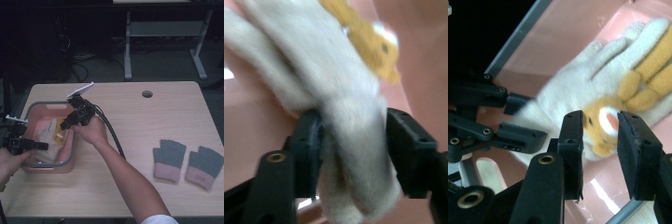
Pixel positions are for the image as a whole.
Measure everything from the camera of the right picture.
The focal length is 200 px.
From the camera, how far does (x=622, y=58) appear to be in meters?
0.191

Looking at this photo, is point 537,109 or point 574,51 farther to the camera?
point 574,51

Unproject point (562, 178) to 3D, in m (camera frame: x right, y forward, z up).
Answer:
(0.001, 0.060, -0.020)

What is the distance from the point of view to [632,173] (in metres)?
0.078

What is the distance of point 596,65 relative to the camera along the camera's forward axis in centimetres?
19.9

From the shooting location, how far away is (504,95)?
0.670ft

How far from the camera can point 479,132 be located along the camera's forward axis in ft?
0.513

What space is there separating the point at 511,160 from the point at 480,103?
0.079 m

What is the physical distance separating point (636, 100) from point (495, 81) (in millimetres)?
154

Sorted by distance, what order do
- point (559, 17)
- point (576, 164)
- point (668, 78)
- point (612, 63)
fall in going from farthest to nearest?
point (559, 17), point (612, 63), point (668, 78), point (576, 164)

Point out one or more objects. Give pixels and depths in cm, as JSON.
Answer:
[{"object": "cream glove", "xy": [579, 91], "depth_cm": 18.6}]

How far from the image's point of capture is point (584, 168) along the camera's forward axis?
0.215 m

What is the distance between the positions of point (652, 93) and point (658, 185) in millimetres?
115

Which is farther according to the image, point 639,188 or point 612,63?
point 612,63

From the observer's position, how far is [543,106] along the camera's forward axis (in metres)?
0.185

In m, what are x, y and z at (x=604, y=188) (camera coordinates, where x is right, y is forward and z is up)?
(0.046, 0.203, -0.078)

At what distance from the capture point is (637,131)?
0.081 m

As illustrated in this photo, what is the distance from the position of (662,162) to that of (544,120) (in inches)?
4.99
